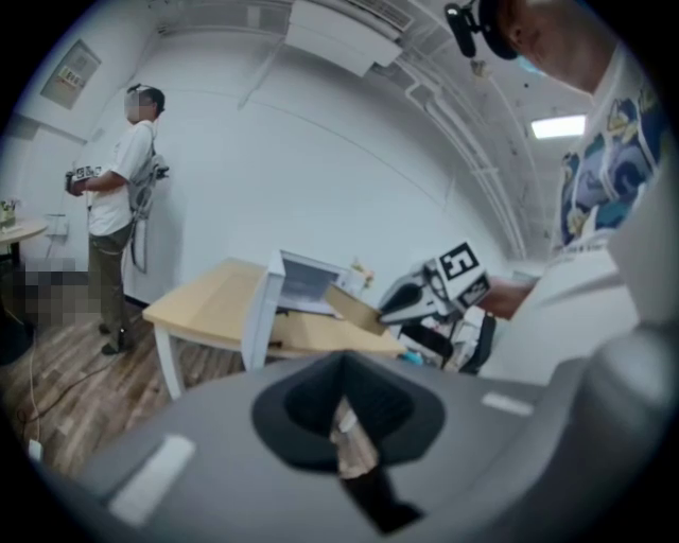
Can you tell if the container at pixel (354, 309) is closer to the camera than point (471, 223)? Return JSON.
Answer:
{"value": true}
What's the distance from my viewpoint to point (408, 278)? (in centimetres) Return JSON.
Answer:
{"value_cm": 28.3}
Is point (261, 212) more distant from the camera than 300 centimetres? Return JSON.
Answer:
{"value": false}
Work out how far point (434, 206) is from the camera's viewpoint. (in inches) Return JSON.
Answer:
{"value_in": 74.3}
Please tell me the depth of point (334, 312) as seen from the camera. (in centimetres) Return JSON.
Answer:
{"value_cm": 76.4}
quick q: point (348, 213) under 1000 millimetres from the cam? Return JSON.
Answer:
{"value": false}
